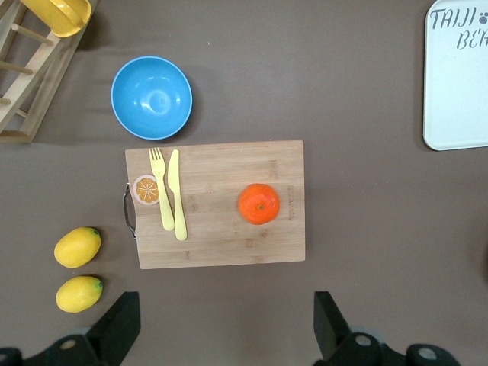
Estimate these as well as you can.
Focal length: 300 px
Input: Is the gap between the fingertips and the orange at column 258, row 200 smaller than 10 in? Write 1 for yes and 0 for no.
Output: 0
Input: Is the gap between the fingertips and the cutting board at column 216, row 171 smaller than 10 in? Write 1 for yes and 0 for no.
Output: 0
